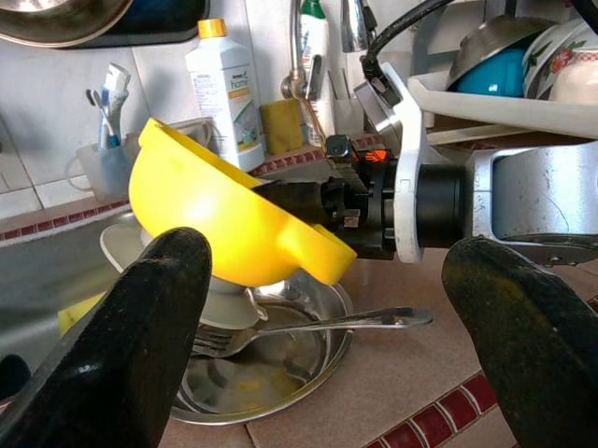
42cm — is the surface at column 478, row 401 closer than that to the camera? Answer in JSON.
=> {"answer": true}
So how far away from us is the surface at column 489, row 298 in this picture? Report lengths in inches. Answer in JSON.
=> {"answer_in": 3.2}
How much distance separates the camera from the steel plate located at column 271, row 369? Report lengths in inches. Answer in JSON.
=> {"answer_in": 9.8}
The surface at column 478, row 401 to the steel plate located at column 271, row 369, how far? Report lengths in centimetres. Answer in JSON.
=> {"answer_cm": 12.7}
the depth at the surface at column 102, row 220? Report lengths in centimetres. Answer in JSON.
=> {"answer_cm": 53.6}
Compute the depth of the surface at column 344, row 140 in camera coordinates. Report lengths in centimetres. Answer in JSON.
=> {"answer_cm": 18.6}
